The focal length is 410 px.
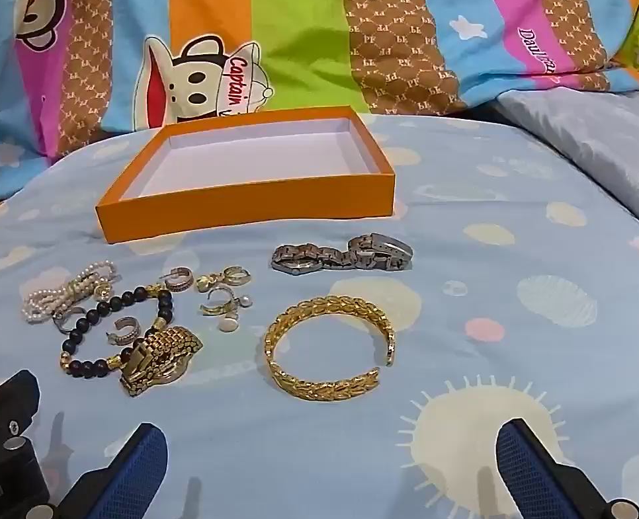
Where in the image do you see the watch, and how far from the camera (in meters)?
(162, 356), 0.175 meters

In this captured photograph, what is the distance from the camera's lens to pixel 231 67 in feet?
1.915

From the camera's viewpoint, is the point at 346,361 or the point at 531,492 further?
the point at 346,361

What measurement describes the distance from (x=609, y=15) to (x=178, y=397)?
38.69 inches

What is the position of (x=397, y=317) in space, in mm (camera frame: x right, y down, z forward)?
(39, 28, 198)

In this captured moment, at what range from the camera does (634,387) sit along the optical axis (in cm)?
14.7

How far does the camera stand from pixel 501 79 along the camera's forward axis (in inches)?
21.28

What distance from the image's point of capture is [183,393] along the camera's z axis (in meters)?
0.166

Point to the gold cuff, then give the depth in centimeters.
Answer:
[331, 353], 18.1 centimeters

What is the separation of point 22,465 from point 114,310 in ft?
0.472

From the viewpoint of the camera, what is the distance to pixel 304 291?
21.9cm

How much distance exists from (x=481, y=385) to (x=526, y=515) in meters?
0.081

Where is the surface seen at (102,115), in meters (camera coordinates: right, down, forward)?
(-0.347, -0.243, 0.570)

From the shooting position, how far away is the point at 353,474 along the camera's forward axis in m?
0.132

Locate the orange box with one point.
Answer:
(245, 207)

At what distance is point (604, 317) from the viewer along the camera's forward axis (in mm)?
188

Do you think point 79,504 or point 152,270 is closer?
point 79,504

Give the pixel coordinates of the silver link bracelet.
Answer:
[340, 257]

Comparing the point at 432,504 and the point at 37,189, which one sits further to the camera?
the point at 37,189

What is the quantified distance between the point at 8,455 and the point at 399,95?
23.77 inches

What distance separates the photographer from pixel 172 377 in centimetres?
17.3
